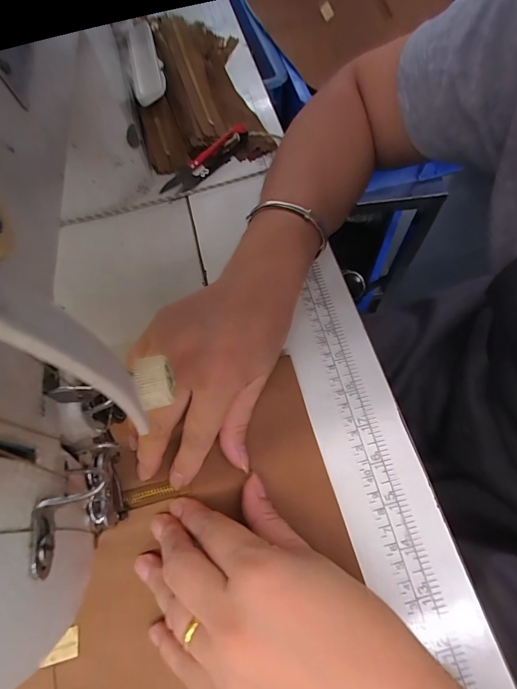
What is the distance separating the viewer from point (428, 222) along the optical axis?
29.51 inches

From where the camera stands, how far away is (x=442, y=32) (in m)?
0.25

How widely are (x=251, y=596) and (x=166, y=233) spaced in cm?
28.6

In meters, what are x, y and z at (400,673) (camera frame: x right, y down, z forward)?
(0.060, 0.138, 0.154)

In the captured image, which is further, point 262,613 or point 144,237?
point 144,237

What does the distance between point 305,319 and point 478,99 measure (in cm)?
18.2

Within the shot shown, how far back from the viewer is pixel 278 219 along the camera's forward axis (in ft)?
0.85

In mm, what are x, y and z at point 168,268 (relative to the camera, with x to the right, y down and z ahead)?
(-79, -67, 322)

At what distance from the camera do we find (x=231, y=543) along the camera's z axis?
18.2 centimetres

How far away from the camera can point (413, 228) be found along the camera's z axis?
0.79 m

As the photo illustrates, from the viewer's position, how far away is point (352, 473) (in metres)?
0.24

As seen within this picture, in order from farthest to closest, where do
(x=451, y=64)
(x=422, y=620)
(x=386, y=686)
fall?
(x=451, y=64), (x=422, y=620), (x=386, y=686)

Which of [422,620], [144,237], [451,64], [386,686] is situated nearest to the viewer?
[386,686]

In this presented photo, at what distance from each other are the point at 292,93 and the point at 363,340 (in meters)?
0.50

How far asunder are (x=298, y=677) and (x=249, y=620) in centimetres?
3.0

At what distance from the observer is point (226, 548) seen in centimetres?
18.1

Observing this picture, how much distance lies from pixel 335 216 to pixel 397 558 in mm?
244

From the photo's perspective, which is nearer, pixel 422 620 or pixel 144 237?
pixel 422 620

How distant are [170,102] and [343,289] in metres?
0.27

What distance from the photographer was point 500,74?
0.740ft

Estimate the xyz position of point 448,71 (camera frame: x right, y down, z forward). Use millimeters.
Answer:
(125, -181, 243)

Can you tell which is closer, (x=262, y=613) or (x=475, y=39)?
(x=262, y=613)

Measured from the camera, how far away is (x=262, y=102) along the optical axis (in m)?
0.57
